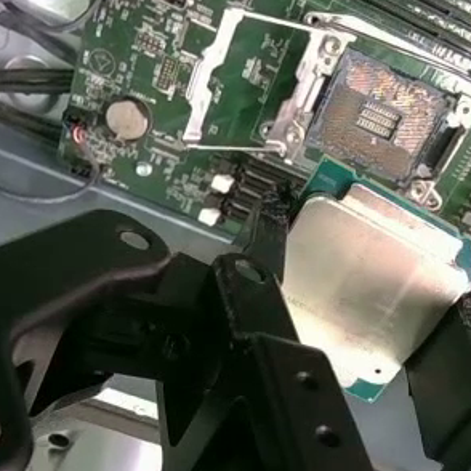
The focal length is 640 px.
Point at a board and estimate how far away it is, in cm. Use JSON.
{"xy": [167, 7], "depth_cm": 28.6}
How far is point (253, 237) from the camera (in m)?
0.137
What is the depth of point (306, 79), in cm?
29.4
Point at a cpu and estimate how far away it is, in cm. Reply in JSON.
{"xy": [375, 277], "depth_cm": 14.4}
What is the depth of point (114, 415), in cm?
23.0
